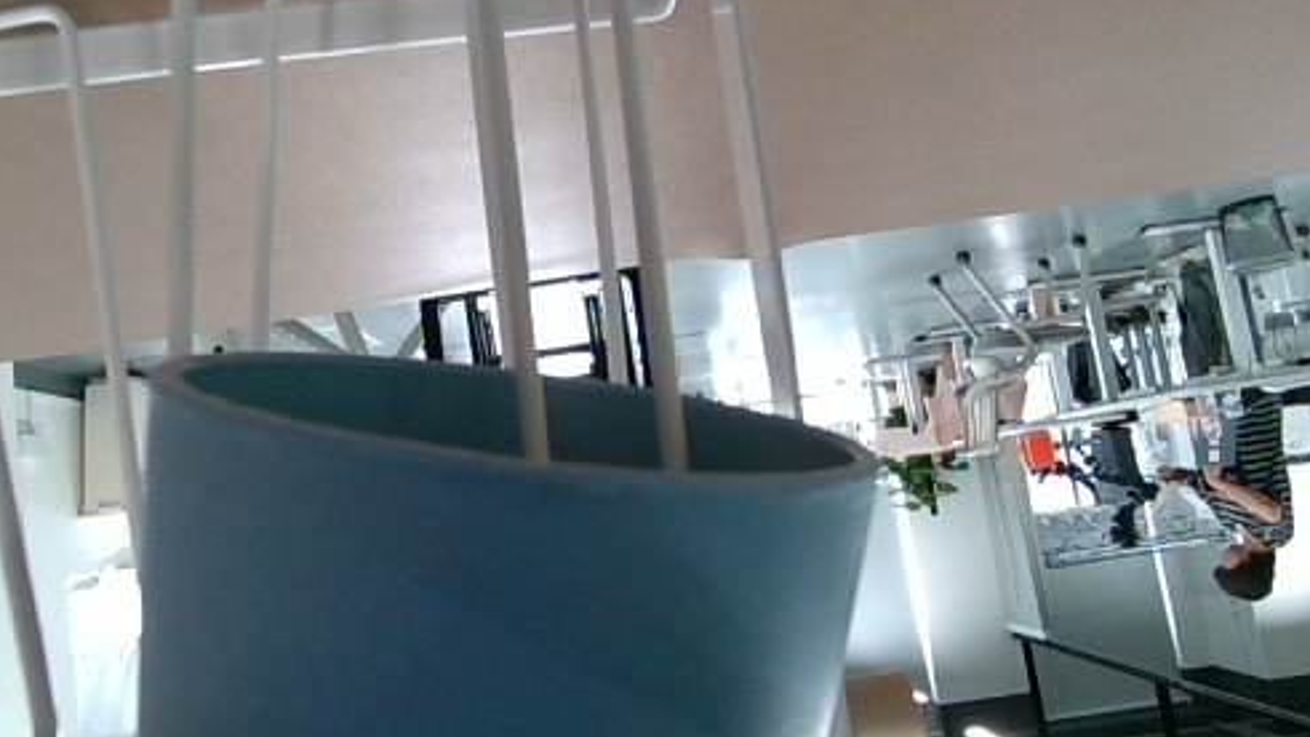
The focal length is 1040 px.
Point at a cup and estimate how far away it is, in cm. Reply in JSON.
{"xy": [494, 706], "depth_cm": 7.7}
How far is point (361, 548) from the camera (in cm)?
7.6
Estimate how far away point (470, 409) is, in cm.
14.3
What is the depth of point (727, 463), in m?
0.138
